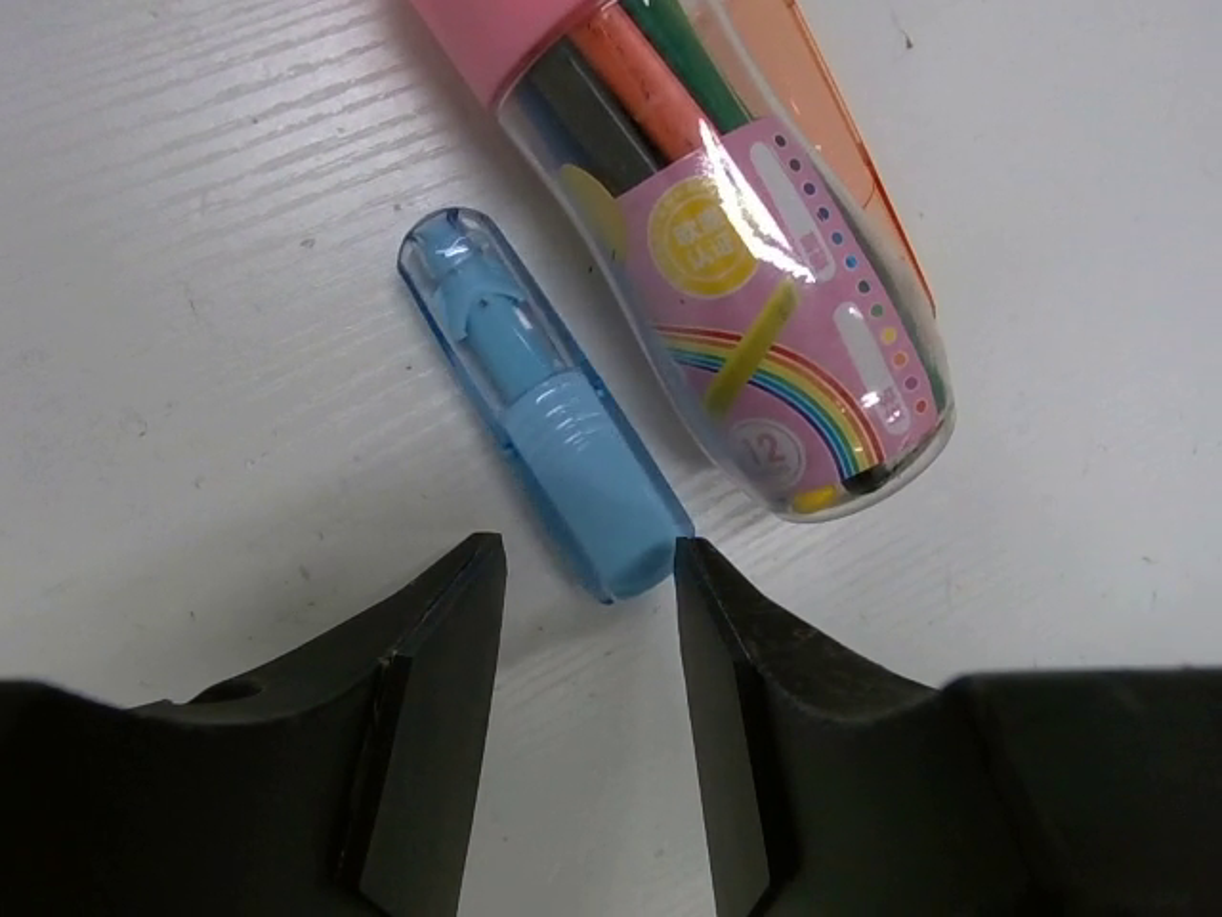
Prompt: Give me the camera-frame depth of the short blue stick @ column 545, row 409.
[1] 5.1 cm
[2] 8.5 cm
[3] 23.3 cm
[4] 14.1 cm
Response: 4

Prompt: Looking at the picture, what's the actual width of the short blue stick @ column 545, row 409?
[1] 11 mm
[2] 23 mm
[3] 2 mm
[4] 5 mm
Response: 2

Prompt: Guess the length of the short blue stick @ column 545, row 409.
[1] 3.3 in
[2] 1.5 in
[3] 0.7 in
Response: 1

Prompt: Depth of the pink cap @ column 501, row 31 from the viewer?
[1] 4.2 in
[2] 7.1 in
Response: 1

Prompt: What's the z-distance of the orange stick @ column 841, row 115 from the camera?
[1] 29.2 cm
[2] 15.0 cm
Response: 2

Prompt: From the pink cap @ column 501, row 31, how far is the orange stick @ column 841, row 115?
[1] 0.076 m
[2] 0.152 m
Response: 1

